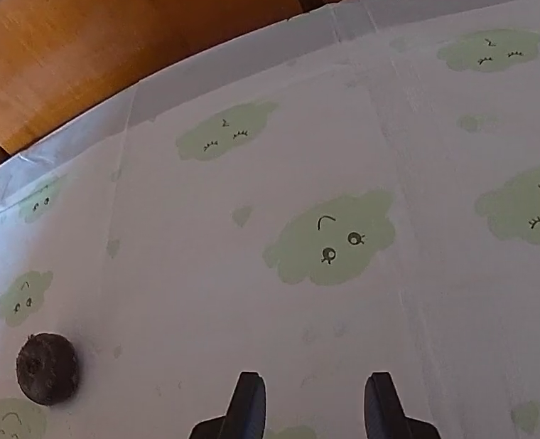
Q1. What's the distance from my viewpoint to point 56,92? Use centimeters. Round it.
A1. ~39 centimeters

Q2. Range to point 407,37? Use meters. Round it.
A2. ~0.27 meters

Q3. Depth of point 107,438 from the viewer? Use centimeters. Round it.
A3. ~20 centimeters

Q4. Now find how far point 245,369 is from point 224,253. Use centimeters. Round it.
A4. ~7 centimeters

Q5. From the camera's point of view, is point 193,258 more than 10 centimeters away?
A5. yes

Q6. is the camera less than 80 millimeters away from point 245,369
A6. no

